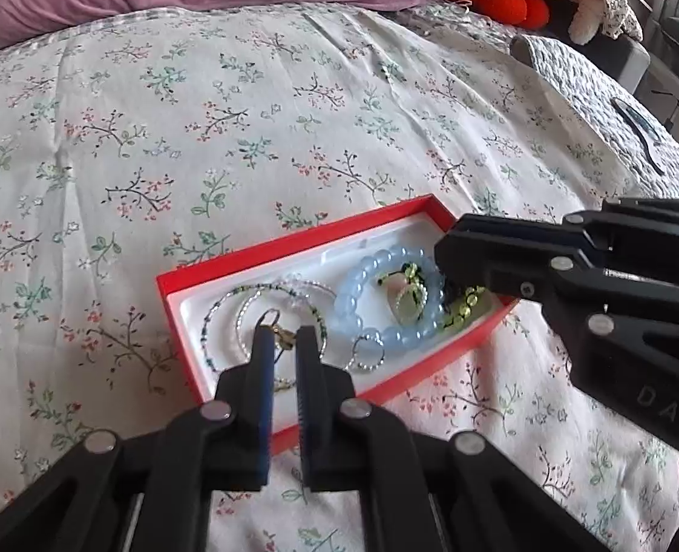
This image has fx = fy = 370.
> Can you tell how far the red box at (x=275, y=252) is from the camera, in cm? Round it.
20
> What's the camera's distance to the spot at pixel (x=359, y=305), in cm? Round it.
20
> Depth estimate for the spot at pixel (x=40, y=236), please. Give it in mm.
207
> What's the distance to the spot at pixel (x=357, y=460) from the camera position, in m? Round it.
0.07
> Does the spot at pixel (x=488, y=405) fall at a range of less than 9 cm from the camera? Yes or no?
No.
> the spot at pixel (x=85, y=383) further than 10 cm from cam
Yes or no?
Yes.
